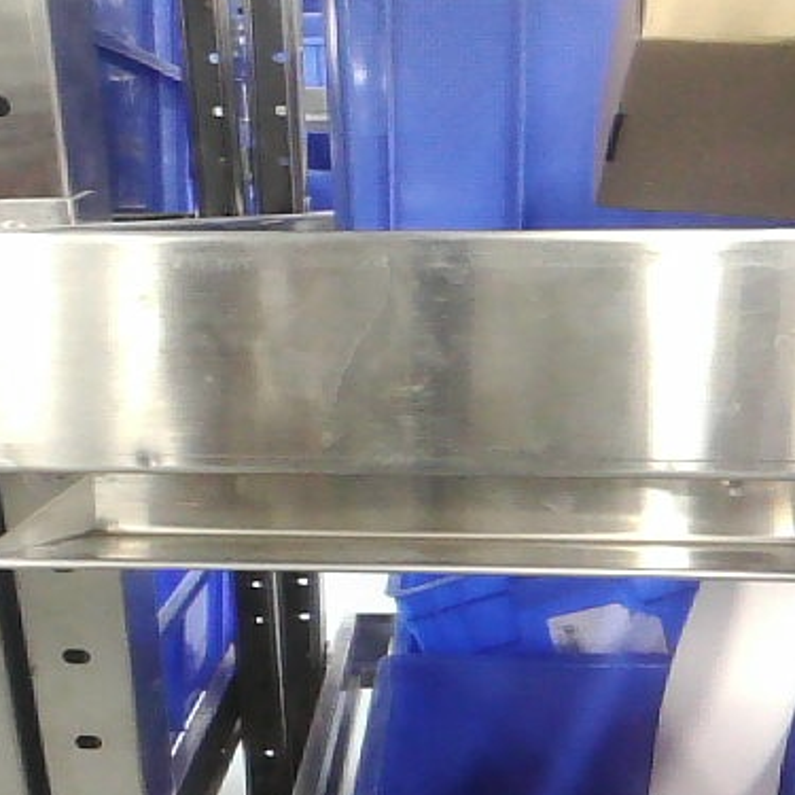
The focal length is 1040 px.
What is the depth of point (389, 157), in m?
0.539
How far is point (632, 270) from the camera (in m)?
0.284
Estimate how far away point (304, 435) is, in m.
0.303
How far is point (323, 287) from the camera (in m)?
0.293
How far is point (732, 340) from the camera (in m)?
0.287
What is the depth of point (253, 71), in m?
1.041
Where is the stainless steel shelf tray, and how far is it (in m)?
(715, 403), 0.293 m
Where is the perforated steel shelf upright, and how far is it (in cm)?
(34, 781), 51.6 cm
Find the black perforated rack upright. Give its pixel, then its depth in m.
(244, 58), 1.030 m
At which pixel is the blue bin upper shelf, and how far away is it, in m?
(454, 113), 0.534 m
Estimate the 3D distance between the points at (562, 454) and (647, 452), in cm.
2.4
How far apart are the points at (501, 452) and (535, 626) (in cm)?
66.8
